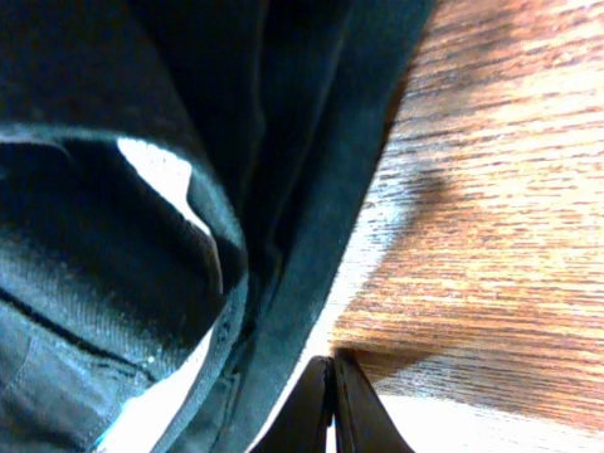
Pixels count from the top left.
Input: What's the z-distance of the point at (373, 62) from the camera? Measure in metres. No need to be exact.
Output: 0.06
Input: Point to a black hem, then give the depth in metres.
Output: (313, 239), 0.08 meters
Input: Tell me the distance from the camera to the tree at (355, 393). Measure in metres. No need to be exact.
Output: Not in frame.
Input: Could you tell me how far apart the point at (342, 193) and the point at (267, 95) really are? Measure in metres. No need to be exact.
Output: 0.02
